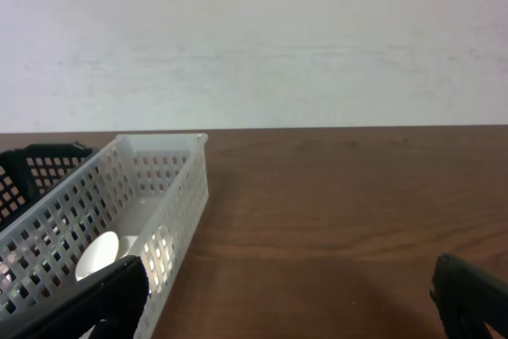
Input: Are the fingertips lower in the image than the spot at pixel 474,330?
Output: no
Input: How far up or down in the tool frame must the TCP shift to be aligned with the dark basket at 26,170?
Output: down: 8.6 cm
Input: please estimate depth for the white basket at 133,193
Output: approx. 42.0 cm
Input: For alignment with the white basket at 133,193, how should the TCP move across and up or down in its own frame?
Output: left: 21.1 cm, down: 13.5 cm
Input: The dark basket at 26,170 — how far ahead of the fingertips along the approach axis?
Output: approx. 26.2 cm
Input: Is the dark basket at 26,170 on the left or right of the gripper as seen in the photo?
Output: left
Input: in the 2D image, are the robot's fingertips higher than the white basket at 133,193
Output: no
